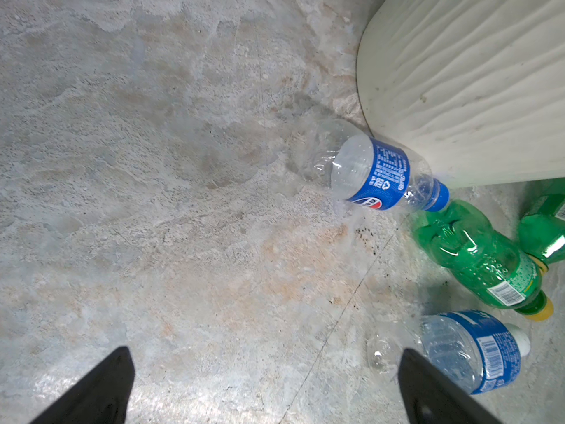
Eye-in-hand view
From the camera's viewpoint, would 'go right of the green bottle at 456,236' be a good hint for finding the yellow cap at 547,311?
yes
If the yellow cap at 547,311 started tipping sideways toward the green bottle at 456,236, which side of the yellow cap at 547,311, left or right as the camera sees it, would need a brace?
left
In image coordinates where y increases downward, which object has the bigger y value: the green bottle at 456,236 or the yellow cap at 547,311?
the yellow cap
